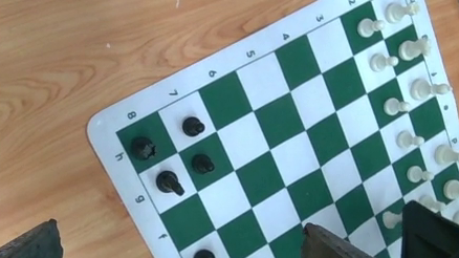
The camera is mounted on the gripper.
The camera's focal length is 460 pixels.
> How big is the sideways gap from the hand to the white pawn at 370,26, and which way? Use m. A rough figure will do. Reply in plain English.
The lateral move that lines the hand up with the white pawn at 370,26 is 0.17 metres right.
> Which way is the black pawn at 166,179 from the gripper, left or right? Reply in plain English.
In the photo, the black pawn at 166,179 is found to the left of the gripper.
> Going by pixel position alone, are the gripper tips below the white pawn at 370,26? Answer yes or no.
Yes.
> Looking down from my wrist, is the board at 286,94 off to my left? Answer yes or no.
No.
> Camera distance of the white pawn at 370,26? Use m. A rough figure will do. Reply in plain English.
The white pawn at 370,26 sits 0.40 metres from the camera.
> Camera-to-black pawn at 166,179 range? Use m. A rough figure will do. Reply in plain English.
Seen from the camera, the black pawn at 166,179 lies at a depth of 0.35 metres.
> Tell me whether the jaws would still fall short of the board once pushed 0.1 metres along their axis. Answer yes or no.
Yes.
